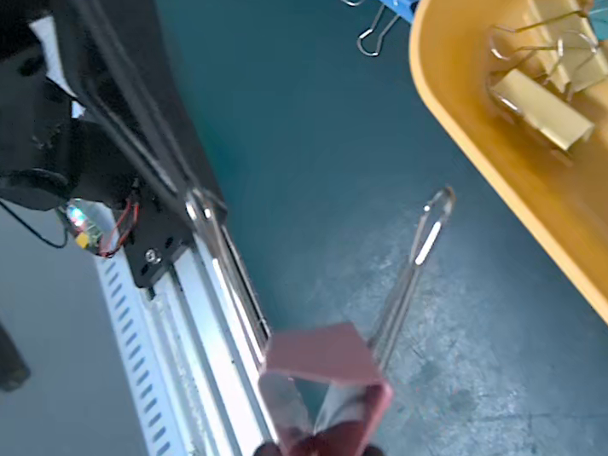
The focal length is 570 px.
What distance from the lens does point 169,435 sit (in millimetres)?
472

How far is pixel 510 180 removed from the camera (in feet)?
0.88

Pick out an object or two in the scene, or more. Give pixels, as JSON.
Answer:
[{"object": "pink binder clip", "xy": [323, 353]}]

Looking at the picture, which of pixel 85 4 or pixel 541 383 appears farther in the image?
pixel 541 383

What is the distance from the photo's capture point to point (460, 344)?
0.33 meters

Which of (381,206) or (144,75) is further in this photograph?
(381,206)

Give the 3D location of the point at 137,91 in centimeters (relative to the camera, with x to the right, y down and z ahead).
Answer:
(-3.6, -2.8, 12.3)

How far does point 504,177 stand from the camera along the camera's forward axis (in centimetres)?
26.7

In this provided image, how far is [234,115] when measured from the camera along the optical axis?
1.493 feet

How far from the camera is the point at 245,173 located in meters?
0.44

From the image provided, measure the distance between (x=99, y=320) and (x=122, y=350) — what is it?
48 millimetres

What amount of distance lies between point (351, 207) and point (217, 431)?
7.37 inches

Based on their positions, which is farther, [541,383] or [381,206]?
[381,206]

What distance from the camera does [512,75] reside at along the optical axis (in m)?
0.31

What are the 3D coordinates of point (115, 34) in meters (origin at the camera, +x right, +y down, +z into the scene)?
(-0.041, -0.039, 0.120)

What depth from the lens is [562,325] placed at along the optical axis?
0.30 meters

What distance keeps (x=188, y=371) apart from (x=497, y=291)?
25.4 cm

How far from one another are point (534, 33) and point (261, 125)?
8.16 inches
